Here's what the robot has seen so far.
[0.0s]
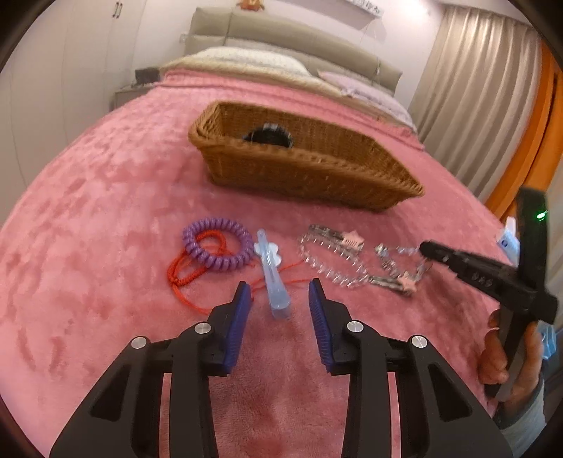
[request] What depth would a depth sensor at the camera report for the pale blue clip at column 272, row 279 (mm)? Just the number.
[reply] 147
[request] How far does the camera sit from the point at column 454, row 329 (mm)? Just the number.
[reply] 158
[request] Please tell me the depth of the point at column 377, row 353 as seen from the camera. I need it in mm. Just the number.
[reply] 61
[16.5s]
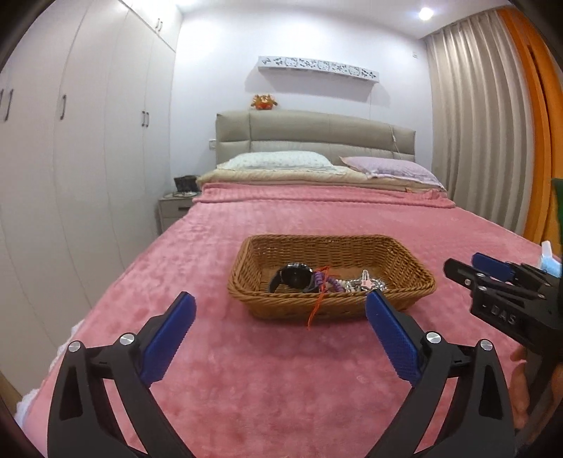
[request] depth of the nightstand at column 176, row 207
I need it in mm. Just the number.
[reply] 1611
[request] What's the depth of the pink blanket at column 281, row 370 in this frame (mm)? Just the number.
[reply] 199
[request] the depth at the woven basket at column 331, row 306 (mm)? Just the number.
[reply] 252
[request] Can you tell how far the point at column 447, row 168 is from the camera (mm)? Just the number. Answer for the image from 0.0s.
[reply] 1538
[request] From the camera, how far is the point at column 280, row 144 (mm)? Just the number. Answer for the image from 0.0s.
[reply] 240
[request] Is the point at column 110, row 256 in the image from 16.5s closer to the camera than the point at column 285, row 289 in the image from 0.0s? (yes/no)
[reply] no
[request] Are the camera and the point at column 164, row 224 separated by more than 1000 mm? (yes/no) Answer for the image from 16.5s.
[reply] yes
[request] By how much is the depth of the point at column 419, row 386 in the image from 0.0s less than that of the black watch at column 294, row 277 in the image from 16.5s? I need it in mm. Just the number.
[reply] 264
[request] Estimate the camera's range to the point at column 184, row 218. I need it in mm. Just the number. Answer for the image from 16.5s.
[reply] 716
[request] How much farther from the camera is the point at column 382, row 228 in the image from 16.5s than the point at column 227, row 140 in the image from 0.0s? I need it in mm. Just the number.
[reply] 479
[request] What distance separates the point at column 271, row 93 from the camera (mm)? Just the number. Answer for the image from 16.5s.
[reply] 1702
